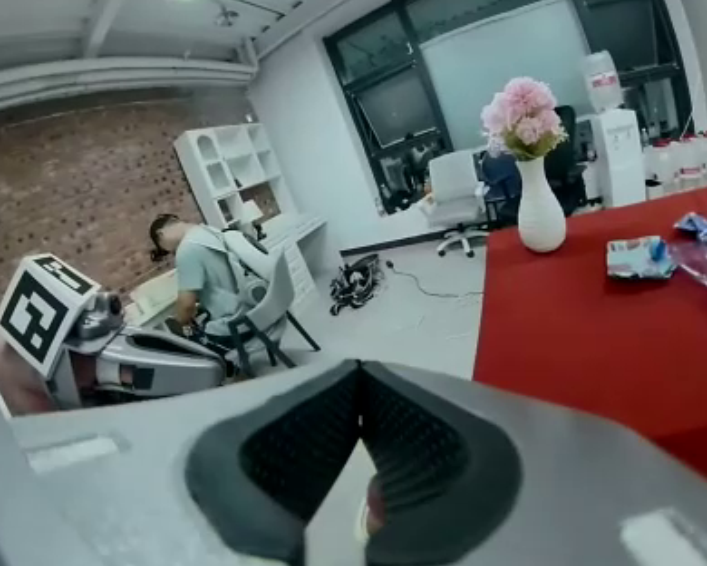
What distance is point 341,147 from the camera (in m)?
2.73

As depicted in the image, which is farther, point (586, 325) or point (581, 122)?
point (581, 122)

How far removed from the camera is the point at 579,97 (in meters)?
1.78

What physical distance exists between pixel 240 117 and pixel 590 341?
3571 mm

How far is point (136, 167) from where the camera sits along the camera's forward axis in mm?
1843

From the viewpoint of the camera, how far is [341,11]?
6.356 feet

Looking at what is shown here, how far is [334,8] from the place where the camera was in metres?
1.86

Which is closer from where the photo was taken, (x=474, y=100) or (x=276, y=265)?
(x=276, y=265)

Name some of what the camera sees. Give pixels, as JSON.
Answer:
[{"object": "trash", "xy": [639, 256]}, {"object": "table", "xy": [680, 354]}]

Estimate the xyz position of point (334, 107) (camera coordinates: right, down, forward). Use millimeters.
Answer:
(-212, -1846, 2523)

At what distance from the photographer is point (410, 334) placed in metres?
1.73

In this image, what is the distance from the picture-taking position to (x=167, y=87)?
1.98m

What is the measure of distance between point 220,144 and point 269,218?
1.04 metres

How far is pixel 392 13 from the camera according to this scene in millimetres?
2022

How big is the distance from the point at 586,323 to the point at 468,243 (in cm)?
209.6

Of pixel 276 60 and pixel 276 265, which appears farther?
pixel 276 60

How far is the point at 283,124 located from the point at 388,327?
2561mm

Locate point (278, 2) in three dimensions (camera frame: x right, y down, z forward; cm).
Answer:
(-78.0, -270.4, 178.5)
